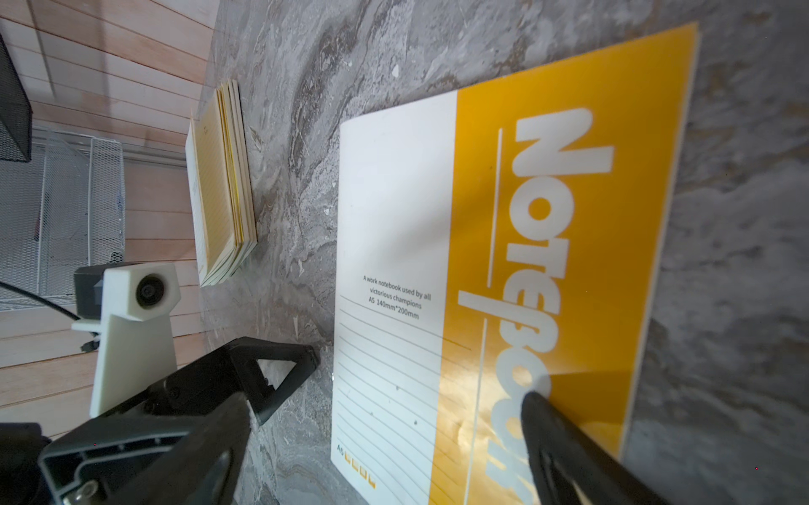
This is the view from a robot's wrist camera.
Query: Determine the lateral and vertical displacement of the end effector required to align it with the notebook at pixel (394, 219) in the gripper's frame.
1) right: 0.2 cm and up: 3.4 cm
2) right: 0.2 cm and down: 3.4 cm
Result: 1
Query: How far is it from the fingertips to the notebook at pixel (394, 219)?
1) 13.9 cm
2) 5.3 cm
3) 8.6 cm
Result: 3
